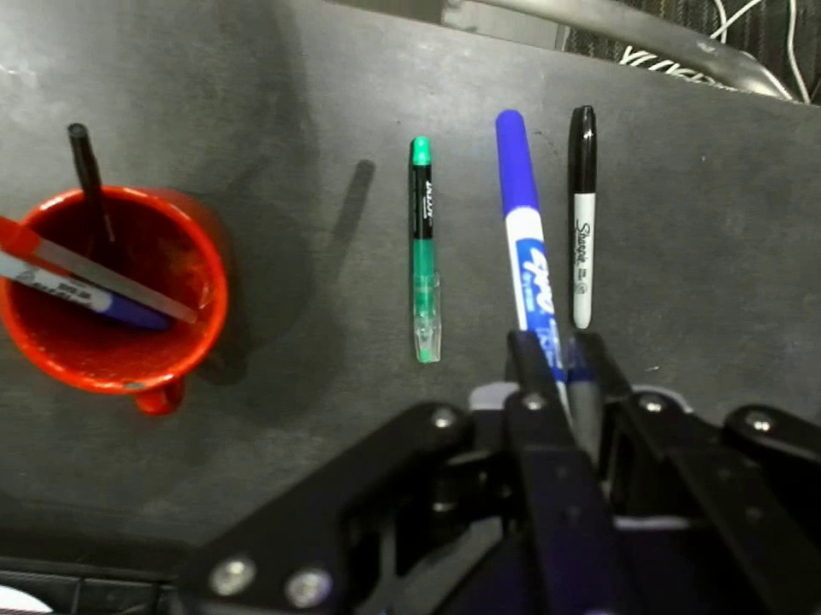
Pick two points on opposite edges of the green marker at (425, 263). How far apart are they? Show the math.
Actual size: about 13.2 cm
Endpoints: (422, 136), (428, 362)
Apparent size = sqrt((428 - 422)^2 + (362 - 136)^2) = 226 px
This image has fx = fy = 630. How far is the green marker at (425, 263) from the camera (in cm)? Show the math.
Distance = focal length * actual size / apparent size = 630 * 13.2 / 226 = 36.8 cm
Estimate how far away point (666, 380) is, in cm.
43.1
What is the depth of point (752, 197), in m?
0.41
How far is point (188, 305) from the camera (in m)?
0.35
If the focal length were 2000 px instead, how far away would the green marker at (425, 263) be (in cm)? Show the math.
Distance = focal length * actual size / apparent size = 2000 * 13.2 / 226 = 116.8 cm
